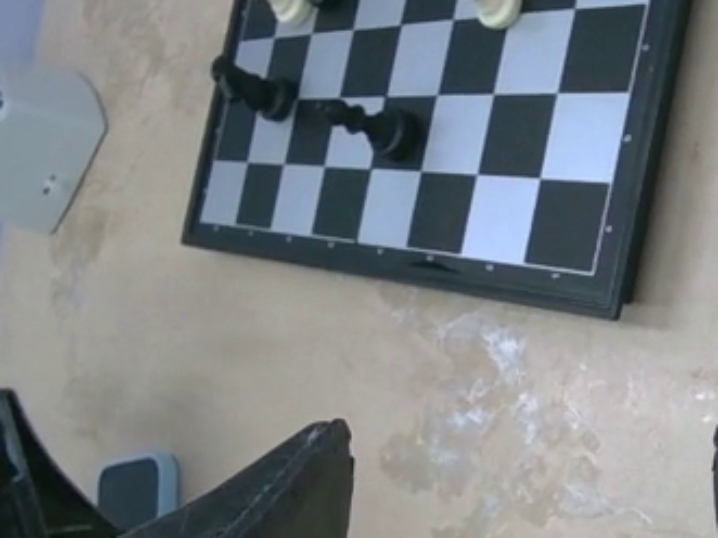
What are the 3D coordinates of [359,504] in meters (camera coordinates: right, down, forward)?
(0.001, 0.113, 0.455)

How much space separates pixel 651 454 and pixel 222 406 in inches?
11.31

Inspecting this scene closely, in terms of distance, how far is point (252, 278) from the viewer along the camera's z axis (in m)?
0.558

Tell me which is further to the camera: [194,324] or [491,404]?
[194,324]

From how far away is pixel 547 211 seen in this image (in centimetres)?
37.1

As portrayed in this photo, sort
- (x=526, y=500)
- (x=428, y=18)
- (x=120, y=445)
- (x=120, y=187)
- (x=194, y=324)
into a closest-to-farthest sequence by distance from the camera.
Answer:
1. (x=526, y=500)
2. (x=428, y=18)
3. (x=194, y=324)
4. (x=120, y=445)
5. (x=120, y=187)

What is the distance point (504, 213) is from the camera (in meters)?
0.389

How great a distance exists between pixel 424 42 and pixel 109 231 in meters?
0.332

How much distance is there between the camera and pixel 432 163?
428 millimetres

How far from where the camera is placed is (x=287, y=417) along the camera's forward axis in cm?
50.9

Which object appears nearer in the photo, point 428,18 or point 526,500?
point 526,500

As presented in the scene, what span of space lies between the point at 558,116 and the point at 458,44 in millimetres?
75

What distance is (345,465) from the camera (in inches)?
5.84

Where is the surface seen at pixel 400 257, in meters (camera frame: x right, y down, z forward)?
(0.020, -0.005, 0.434)

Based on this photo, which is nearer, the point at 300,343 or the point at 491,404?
the point at 491,404

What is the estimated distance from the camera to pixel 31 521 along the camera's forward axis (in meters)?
0.481

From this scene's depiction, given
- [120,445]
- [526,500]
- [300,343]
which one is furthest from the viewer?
[120,445]

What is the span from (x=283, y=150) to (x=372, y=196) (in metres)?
0.084

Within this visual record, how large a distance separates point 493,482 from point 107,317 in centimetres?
36.9

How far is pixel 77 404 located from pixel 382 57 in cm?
36.0

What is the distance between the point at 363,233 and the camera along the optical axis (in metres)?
0.457

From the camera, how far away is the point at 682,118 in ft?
1.165

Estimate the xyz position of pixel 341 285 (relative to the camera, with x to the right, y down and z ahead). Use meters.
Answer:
(-0.007, 0.009, 0.495)
